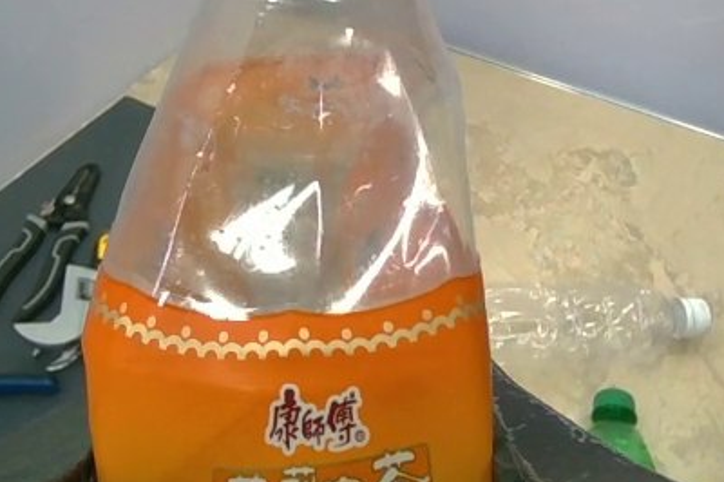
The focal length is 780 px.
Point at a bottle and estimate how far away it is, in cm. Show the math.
Location: (288, 332)
Edge pixels: (97, 292), (478, 273)
Apparent span = √((478 - 97)² + (292 - 273)²) = 381 px
Actual span ≈ 4.2 cm
Distance = focal length · actual span / apparent span = 780 · 4.2 / 381 = 8.6 cm
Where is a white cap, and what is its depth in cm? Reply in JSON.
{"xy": [692, 310], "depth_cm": 61.0}
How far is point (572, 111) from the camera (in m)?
0.85
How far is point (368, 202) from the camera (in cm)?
8.5
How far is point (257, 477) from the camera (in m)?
0.08
